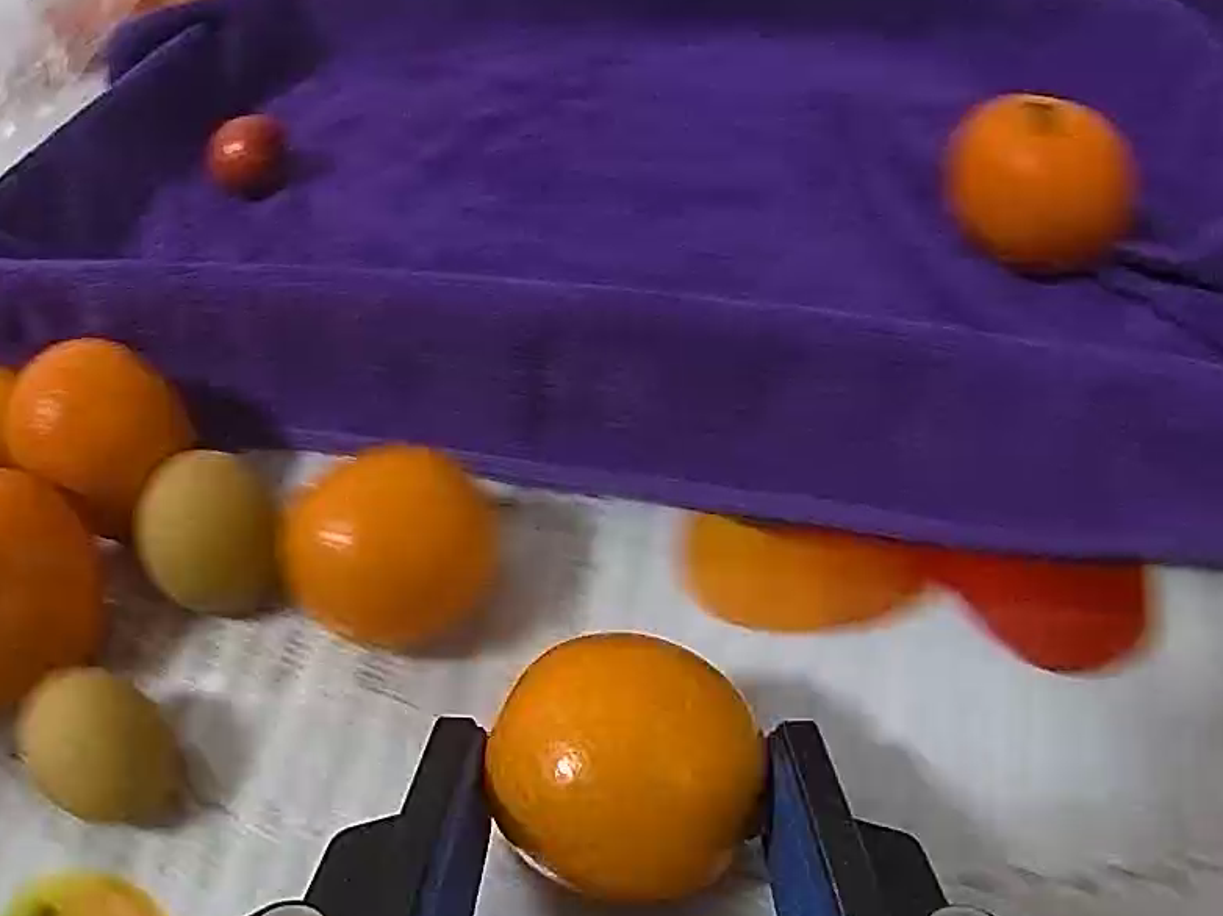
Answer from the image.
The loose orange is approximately 3.3 centimetres in width.
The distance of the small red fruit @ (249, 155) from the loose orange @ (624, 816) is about 21.8 centimetres.
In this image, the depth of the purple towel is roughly 21.4 centimetres.
